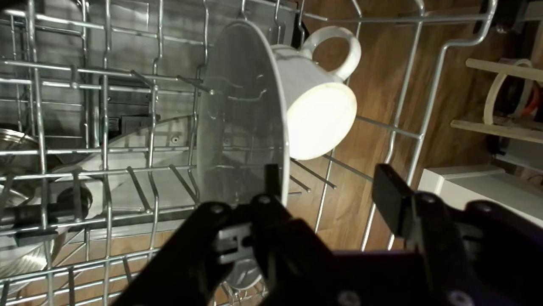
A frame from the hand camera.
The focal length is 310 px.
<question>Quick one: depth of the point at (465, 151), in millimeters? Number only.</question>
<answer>1769</answer>
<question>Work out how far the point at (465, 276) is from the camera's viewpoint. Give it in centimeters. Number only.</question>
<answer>7.7</answer>
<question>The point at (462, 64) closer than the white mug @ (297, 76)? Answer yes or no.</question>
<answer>No</answer>
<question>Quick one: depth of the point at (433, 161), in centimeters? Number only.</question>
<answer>165.5</answer>
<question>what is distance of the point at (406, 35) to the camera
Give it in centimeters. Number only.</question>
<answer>126.2</answer>
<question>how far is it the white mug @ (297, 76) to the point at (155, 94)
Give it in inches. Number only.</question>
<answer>5.2</answer>
